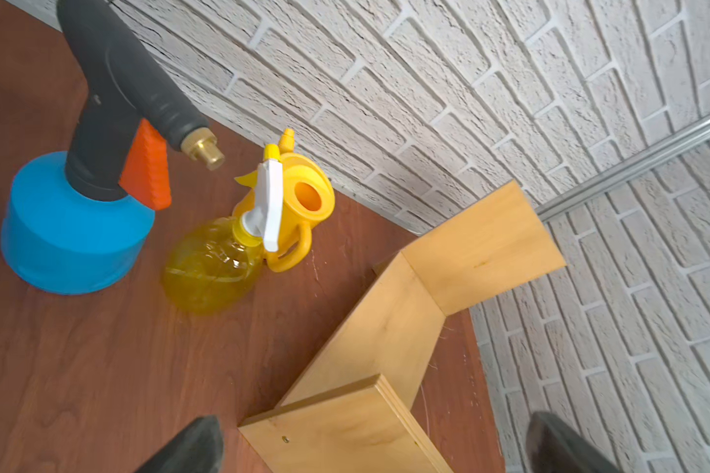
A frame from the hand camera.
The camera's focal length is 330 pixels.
[request] Someone facing the camera is told to glance toward the blue pressure sprayer at (x=73, y=236). With 12 o'clock straight ahead, should they glance nearer 3 o'clock or 9 o'clock?
[reply] 3 o'clock
[request] From the wrist camera's view, if the gripper slides left, is it moving away from or toward the blue pressure sprayer at (x=73, y=236)?
[reply] toward
